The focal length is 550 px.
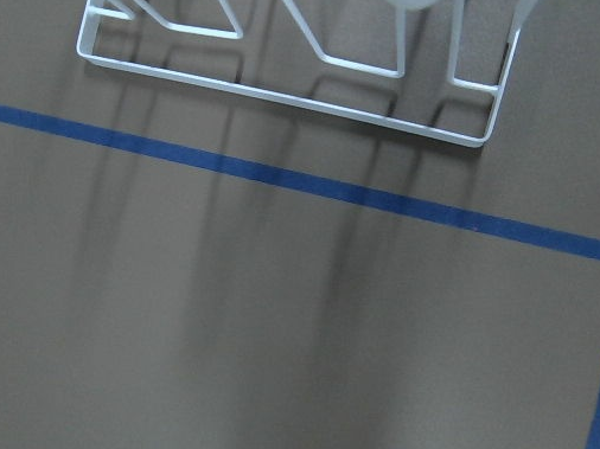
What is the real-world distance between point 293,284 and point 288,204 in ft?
0.144

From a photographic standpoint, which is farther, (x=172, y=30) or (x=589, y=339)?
(x=172, y=30)

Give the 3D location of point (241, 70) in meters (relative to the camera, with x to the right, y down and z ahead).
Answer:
(-0.032, -0.085, 0.303)

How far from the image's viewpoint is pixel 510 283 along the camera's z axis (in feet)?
0.916

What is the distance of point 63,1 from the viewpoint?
0.321m

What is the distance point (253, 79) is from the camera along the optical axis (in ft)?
0.989

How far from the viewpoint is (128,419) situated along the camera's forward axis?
0.307 meters

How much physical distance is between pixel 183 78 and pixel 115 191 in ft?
0.245

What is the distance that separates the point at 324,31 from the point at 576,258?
0.577ft

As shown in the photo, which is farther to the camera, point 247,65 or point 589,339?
point 247,65

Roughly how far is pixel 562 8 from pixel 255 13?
160 mm

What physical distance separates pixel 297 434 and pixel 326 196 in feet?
0.422

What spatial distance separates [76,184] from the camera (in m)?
0.316

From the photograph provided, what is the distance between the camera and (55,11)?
322mm

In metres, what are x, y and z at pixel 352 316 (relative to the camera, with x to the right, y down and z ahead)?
(0.028, 0.049, 0.291)

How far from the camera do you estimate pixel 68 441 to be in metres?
0.311

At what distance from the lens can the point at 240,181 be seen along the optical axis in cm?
30.2

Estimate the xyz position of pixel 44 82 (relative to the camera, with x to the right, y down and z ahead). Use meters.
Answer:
(-0.150, -0.084, 0.321)

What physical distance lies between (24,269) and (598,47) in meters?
0.335

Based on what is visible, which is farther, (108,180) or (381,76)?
(108,180)

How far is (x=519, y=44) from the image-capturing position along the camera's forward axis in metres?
0.283
